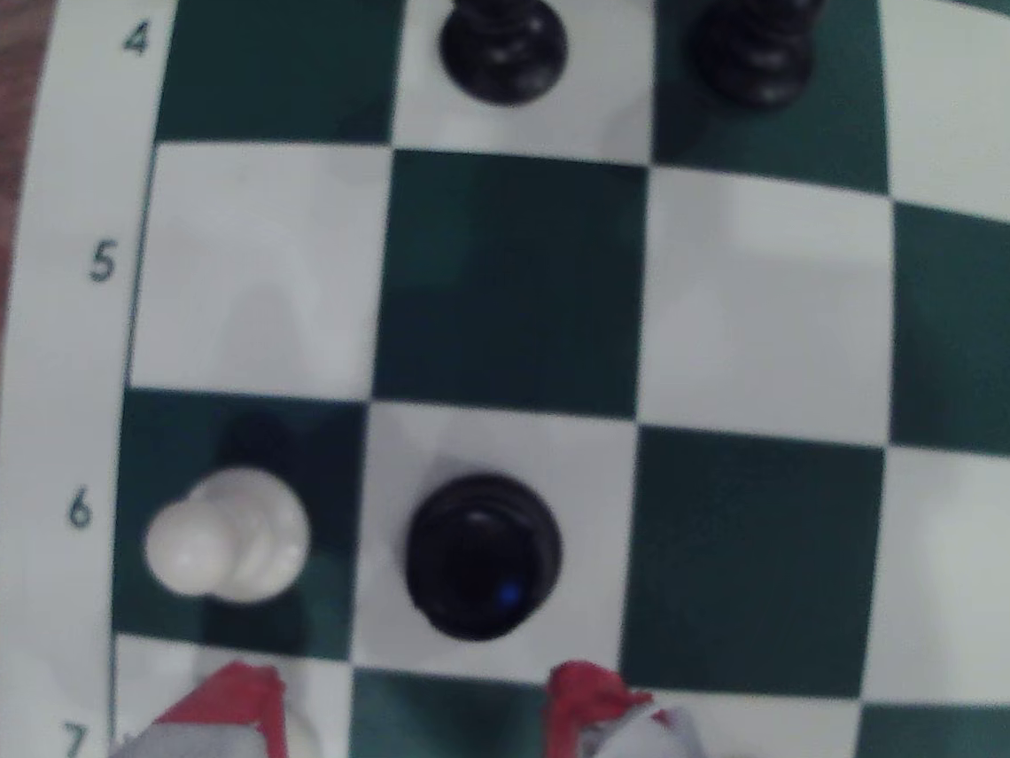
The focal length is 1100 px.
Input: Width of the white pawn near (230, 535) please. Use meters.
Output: 0.018
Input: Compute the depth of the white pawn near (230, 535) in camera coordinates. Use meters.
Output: 0.125
